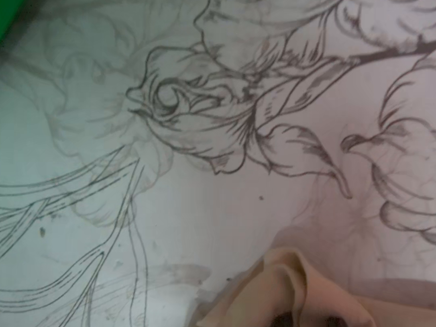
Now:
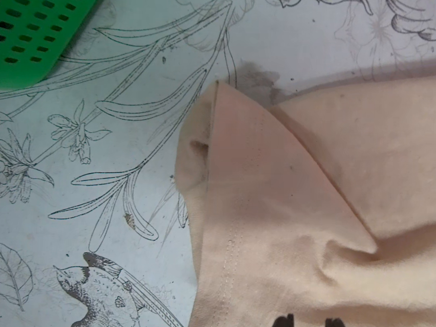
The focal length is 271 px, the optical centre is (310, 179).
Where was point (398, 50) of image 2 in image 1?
[390, 254]
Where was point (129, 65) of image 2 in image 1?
out of view
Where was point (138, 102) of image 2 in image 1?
[8, 287]
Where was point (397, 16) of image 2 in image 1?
[389, 204]
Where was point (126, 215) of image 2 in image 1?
out of view
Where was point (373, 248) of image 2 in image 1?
out of view
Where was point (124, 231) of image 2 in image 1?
out of view
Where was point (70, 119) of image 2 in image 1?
out of view
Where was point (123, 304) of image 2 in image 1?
out of view
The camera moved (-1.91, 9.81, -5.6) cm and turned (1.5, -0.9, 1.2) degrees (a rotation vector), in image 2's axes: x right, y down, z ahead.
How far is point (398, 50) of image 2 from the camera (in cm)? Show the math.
In image 1: (390, 254)
Lens distortion: small, but non-square pixels can throw off triangulation
Depth ≈ 15.6 cm
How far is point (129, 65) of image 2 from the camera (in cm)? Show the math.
In image 1: out of view, so can't triangulate
Depth ≈ 17.6 cm
